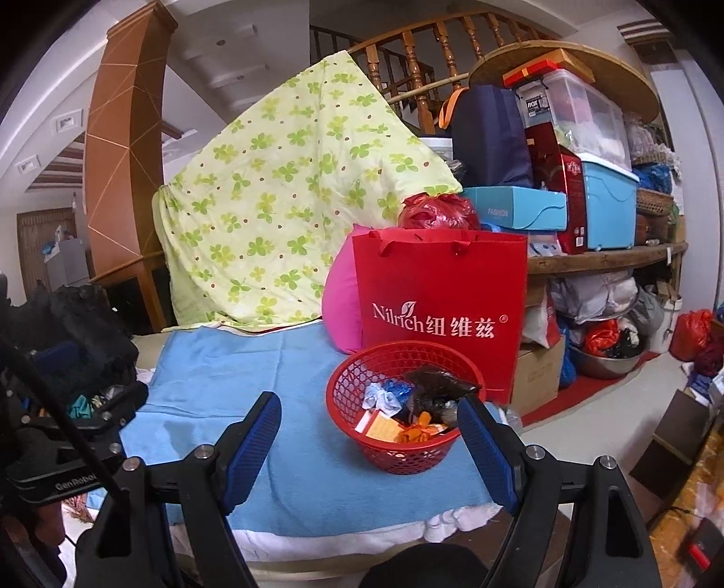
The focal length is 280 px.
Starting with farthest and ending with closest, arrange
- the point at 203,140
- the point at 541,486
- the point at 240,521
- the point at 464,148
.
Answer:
the point at 203,140 → the point at 464,148 → the point at 240,521 → the point at 541,486

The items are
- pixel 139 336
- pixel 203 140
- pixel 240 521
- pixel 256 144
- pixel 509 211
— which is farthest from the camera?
pixel 203 140

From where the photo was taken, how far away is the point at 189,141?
3.067 meters

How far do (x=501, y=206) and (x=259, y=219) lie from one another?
1057mm

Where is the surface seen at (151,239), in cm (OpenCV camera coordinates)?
(-110.5, -41.1, 106.4)

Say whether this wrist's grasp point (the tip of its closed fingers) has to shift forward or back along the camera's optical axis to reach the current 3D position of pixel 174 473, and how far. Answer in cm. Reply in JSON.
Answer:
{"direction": "back", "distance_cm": 6.1}

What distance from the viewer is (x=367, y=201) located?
0.901m

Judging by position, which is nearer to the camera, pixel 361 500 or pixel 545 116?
pixel 361 500

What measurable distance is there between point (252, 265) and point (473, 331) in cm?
109.4

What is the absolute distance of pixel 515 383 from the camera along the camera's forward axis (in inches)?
34.51

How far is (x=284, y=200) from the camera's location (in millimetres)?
1196

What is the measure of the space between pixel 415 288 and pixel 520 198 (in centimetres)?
39.9

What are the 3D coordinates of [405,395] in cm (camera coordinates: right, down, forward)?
(6.9, 13.7, 48.2)

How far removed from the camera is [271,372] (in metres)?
0.740

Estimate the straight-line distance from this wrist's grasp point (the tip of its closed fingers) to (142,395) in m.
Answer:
0.152

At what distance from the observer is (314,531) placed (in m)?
0.334

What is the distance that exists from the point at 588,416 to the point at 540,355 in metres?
0.398

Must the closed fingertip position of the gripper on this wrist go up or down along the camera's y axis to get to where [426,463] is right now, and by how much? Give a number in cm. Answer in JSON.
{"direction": "down", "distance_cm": 18.4}

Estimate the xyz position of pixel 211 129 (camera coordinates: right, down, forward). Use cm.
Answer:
(-237.2, -289.5, 300.7)

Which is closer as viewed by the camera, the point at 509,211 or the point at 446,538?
the point at 446,538

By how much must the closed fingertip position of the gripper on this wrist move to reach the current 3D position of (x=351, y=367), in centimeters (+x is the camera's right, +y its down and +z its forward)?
(-2.8, 4.7, 34.9)

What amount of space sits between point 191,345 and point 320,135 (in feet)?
3.335

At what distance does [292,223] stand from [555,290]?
1.269m

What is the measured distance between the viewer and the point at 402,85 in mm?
2177

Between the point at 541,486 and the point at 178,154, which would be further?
the point at 178,154

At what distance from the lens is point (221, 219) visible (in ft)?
3.820

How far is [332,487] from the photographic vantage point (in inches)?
15.32
